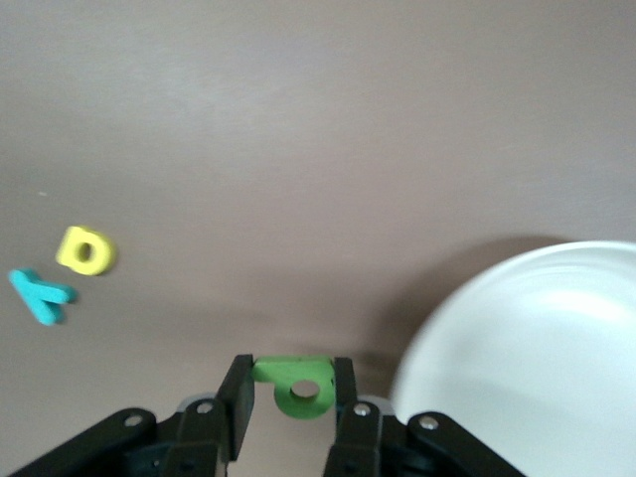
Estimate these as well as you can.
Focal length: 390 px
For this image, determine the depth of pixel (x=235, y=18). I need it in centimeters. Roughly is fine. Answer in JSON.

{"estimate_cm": 21}

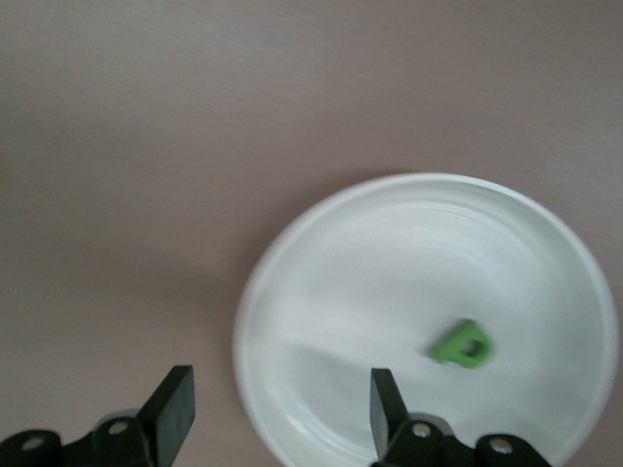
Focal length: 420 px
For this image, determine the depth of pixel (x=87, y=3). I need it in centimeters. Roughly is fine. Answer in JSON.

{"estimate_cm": 22}

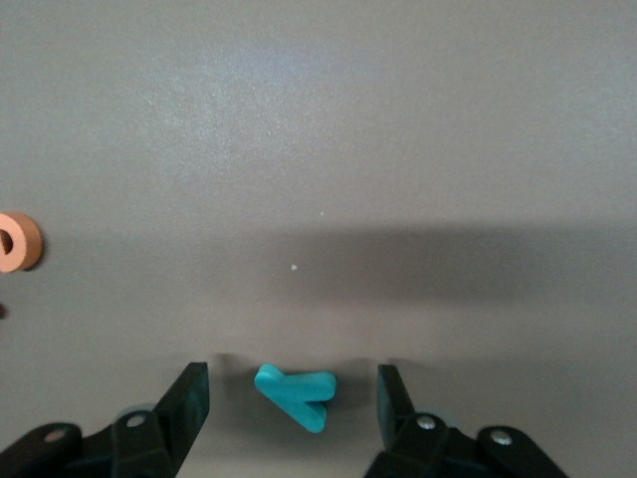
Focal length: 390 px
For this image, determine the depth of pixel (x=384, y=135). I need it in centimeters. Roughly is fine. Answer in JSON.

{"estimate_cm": 15}

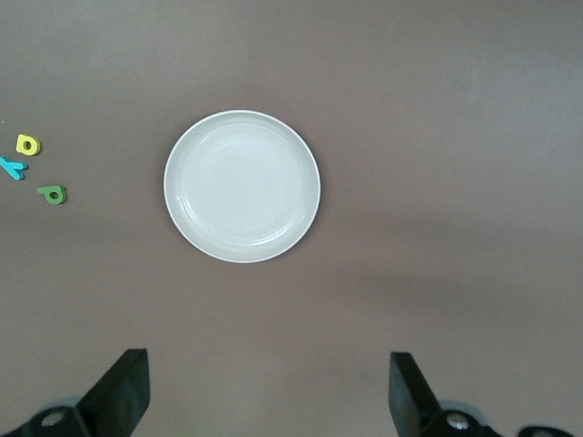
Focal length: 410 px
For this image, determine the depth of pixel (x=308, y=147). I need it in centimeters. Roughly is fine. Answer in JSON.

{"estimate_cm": 51}

